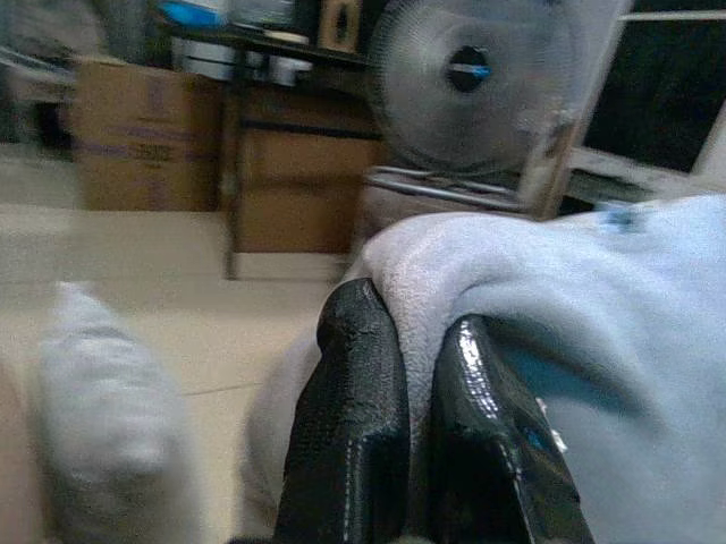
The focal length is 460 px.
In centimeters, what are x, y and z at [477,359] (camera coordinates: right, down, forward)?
(1.6, 1.3, 6.8)

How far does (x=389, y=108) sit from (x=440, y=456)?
111.9 centimetres

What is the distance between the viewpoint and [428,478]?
0.068m

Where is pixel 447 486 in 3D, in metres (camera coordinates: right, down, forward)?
(0.011, 0.029, 0.064)

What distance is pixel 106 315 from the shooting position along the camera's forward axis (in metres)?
0.516

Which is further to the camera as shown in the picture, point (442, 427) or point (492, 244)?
point (492, 244)

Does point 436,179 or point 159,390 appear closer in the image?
point 159,390

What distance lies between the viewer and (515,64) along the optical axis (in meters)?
1.005

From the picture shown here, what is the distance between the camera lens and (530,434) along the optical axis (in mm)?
61

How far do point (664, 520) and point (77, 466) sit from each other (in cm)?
40.5

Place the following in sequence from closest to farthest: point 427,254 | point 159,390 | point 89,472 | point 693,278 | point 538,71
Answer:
point 427,254, point 693,278, point 89,472, point 159,390, point 538,71

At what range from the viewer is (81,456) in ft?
1.209

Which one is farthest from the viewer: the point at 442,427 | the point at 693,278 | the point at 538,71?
the point at 538,71

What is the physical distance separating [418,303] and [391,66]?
1.090 metres

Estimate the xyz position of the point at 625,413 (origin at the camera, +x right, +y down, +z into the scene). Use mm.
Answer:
(53, 29, 95)

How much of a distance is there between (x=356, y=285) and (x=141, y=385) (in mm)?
418

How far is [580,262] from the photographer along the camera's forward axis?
0.362ft

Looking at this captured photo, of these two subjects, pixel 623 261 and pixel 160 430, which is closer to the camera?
pixel 623 261

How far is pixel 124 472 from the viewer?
35.4 centimetres

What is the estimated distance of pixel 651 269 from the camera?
0.131 metres

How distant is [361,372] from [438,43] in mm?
1074

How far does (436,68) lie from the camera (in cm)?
100.6
